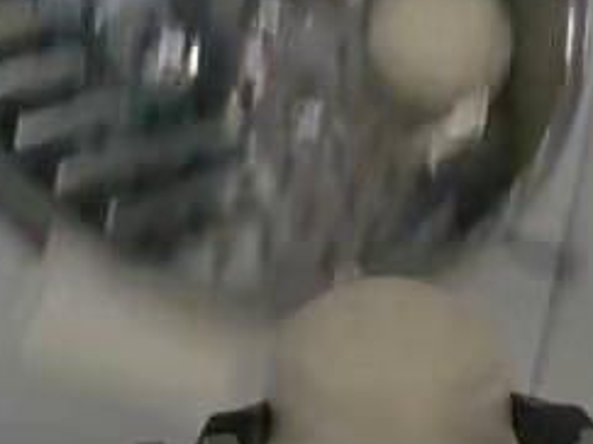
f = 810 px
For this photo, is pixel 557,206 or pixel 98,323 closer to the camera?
Pixel 98,323 is closest.

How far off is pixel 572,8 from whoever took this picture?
38.5 cm.

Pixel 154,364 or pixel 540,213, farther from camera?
I'd go with pixel 540,213.

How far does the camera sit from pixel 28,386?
Close to 47.0 cm.

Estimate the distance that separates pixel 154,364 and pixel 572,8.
Just about 31.1 cm.

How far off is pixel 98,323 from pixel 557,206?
approx 34.8 cm

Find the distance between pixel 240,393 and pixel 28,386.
About 12.5 cm.

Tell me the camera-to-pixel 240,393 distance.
50.9 cm.

